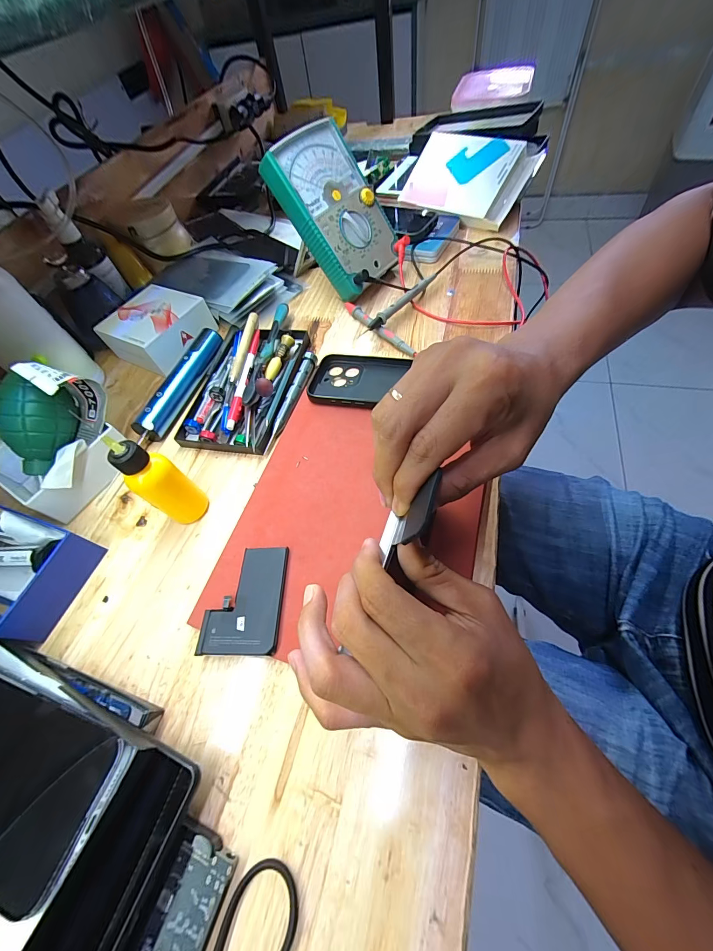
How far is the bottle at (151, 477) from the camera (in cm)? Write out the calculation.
Edges: (110, 447), (205, 513)
Physical span ≈ 9.3 cm
Span in the image = √((205 - 110)² + (513 - 447)²) = 116 px
Focal length ≈ 350 px
Distance from the camera = focal length × physical span / span in the image = 350 × 9.3 / 116 = 28.1 cm
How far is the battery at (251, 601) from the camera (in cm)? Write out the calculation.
Edges: (249, 549), (249, 656)
Physical span ≈ 8.0 cm
Span in the image = 656 - 549 = 107 px
Distance from the camera = focal length × physical span / span in the image = 350 × 8.0 / 107 = 26.2 cm
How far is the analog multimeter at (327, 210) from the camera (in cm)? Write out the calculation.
Edges: (290, 133), (374, 279)
Physical span ≈ 20.0 cm
Span in the image = √((374 - 290)² + (279 - 133)²) = 168 px
Distance from the camera = focal length × physical span / span in the image = 350 × 20.0 / 168 = 41.7 cm
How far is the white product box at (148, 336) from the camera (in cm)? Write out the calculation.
Edges: (124, 360), (196, 295)
Physical span ≈ 12.4 cm
Span in the image = √((196 - 124)² + (360 - 295)²) = 97 px
Distance from the camera = focal length × physical span / span in the image = 350 × 12.4 / 97 = 44.7 cm
